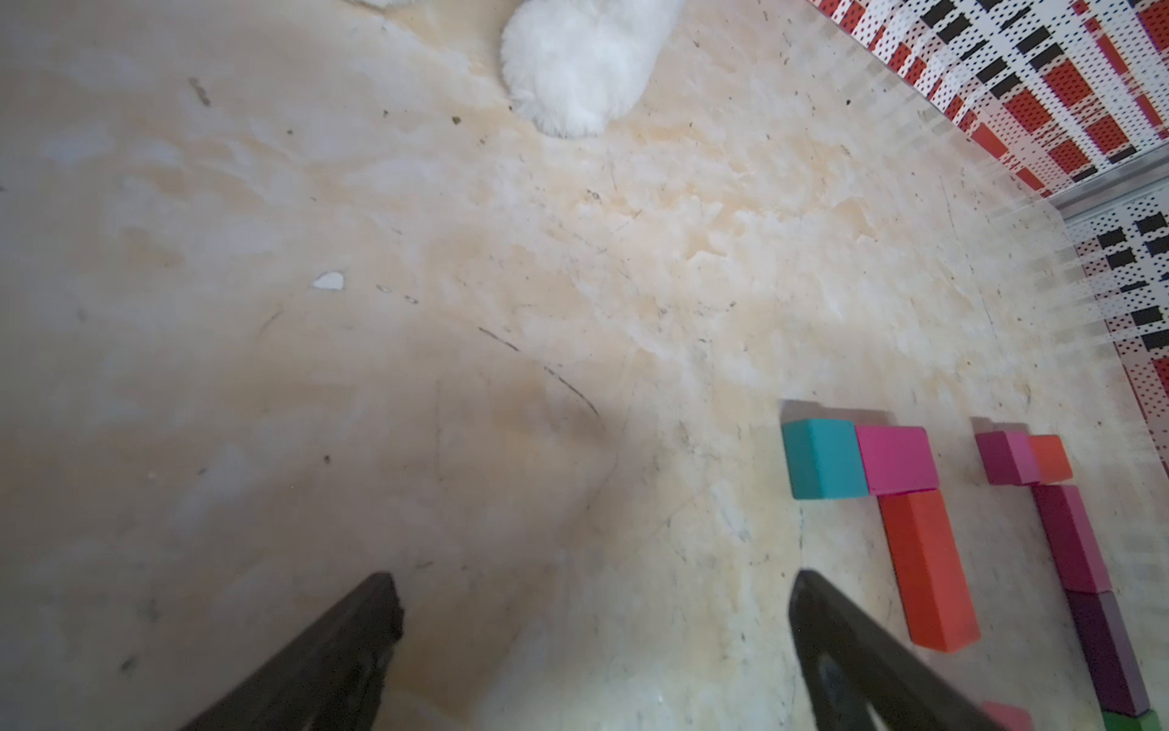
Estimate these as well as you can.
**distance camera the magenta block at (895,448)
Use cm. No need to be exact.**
19 cm.

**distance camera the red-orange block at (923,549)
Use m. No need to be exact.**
0.18 m.

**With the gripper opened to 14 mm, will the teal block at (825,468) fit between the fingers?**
nope

